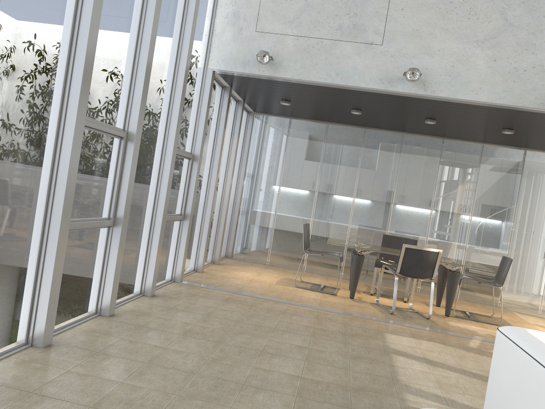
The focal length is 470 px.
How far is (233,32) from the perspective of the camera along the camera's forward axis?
5823 mm

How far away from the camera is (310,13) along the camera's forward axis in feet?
18.7

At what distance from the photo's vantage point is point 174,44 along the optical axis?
15.9 feet

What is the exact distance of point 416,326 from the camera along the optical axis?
18.2 feet

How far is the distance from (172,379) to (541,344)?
2.17m

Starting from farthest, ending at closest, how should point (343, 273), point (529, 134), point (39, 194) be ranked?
point (343, 273) > point (529, 134) > point (39, 194)

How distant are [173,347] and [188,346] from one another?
0.13m

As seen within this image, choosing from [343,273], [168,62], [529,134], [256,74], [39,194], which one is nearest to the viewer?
[39,194]

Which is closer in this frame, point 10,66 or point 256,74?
point 10,66

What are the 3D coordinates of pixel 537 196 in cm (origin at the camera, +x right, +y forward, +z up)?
(442, 787, 14)

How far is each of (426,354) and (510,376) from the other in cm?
201

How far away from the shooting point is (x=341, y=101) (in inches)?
258

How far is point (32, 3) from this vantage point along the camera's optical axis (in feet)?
9.06

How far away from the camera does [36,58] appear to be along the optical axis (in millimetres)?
2871

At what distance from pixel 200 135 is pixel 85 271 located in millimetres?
2563

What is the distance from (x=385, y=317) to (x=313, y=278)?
7.06 ft

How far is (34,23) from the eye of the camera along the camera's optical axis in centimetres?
280

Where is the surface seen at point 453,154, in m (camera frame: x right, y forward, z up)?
(3.10, 8.06, 0.85)

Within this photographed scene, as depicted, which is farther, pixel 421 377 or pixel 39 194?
pixel 421 377

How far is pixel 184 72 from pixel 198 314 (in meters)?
2.50

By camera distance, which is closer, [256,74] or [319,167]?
[256,74]

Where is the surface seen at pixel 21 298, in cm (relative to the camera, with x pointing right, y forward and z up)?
(-164, 308, -61)

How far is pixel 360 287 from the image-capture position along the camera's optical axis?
25.2ft
